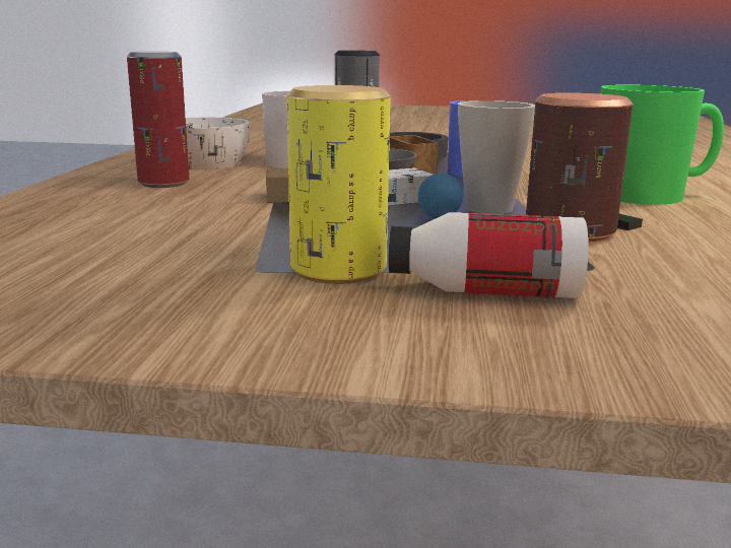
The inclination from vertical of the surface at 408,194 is 0 deg.
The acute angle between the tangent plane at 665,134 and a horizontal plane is 88 deg.
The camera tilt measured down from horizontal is 19 deg.
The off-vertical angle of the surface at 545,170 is 0 deg.
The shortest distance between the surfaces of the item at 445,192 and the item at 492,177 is 17 mm.
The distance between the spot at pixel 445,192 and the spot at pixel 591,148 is 127 mm.
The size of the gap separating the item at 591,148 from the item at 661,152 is 99 mm.
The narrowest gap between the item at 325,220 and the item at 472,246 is 7 mm.
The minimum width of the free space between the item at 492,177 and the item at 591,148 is 23 mm.
